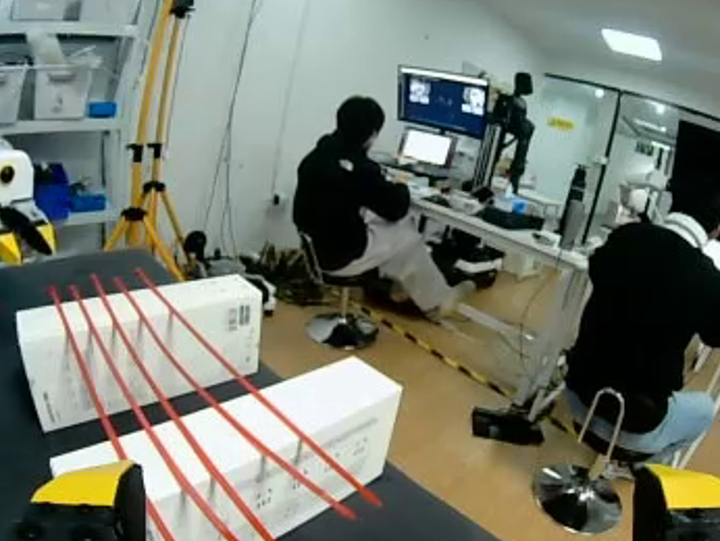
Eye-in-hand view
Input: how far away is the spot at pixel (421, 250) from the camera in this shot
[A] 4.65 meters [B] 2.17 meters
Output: [B] 2.17 meters
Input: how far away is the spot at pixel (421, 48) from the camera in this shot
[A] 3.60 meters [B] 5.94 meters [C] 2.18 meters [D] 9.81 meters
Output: [A] 3.60 meters
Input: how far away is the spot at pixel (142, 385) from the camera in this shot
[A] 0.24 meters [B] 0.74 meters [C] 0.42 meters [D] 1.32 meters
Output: [C] 0.42 meters
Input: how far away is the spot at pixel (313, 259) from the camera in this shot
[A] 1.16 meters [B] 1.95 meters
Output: [B] 1.95 meters
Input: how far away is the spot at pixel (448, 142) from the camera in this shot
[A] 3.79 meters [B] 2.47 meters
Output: [B] 2.47 meters
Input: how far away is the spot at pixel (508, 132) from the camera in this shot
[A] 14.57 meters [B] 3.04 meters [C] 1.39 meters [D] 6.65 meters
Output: [B] 3.04 meters
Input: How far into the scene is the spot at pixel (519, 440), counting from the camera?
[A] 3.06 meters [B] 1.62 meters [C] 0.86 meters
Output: [B] 1.62 meters
